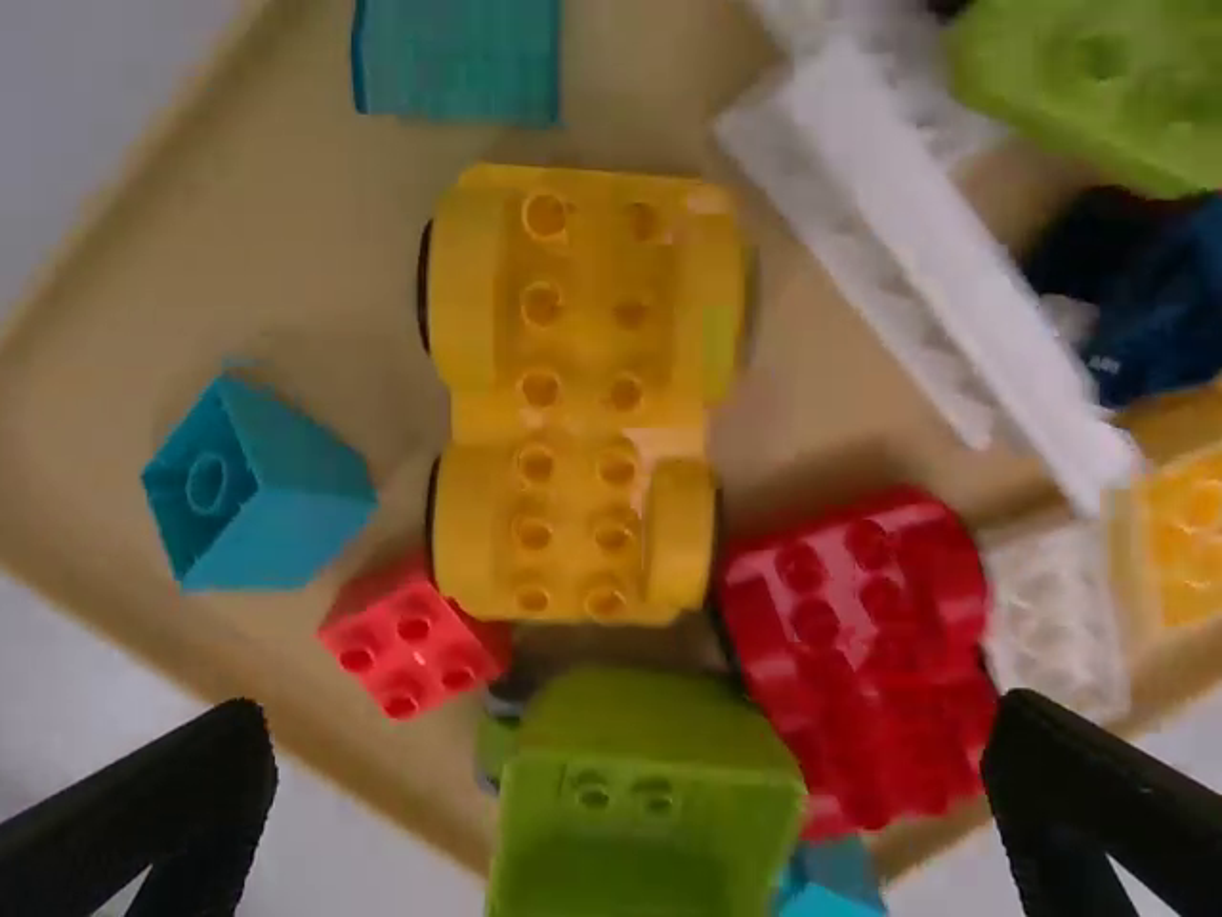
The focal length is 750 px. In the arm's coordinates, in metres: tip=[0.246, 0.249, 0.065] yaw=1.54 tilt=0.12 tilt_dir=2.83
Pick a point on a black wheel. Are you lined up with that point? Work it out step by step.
Black wheel: pixel (426, 237)
Going straight down, the gripper lands at: (620, 536)
Gap right in the picture: about -0.036 m
Gap up in the picture: about 0.057 m
Picture right, in the arm's axes = (cos(yaw), sin(yaw)) = (cos(1.54), sin(1.54)) = (0.031, 1.000)
Picture up, in the arm's axes = (-sin(yaw), cos(yaw)) = (-1.000, 0.031)
Move = gap right * picture right + gap up * picture up = -0.036 * (0.031, 1.000) + 0.057 * (-1.000, 0.031) = (-0.058, -0.034) m
Target = tip + move = (0.246, 0.249) + (-0.058, -0.034) = (0.188, 0.215) m
Length of the move = sqrt((-0.058)^2 + (-0.034)^2) = 0.067 m
Lined up (within 0.02 m)? 0.067 >= 0.02, so no
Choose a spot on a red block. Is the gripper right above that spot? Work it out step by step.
Red block: pixel (409, 644)
Going straight down, the gripper lands at: (620, 536)
Gap right in the picture: about -0.047 m
Gap up in the picture: about -0.030 m
Picture right, in the arm's axes = (cos(yaw), sin(yaw)) = (cos(1.54), sin(1.54)) = (0.031, 1.000)
Picture up, in the arm's axes = (-sin(yaw), cos(yaw)) = (-1.000, 0.031)
Move = gap right * picture right + gap up * picture up = -0.047 * (0.031, 1.000) + (-0.030) * (-1.000, 0.031) = (0.029, -0.048) m
Target = tip + move = (0.246, 0.249) + (0.029, -0.048) = (0.275, 0.201) m
Length of the move = sqrt(0.029^2 + (-0.048)^2) = 0.056 m
Lined up (within 0.02 m)? 0.056 >= 0.02, so no
